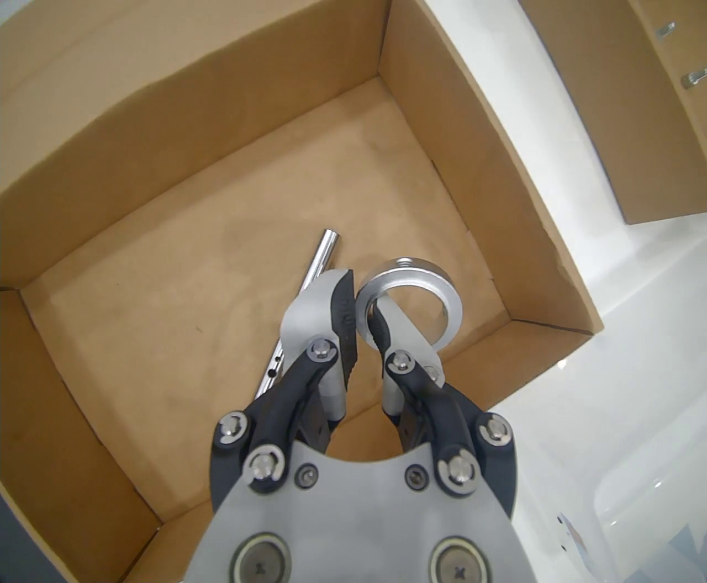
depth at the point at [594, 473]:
202mm
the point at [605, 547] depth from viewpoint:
184mm
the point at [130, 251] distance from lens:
181mm
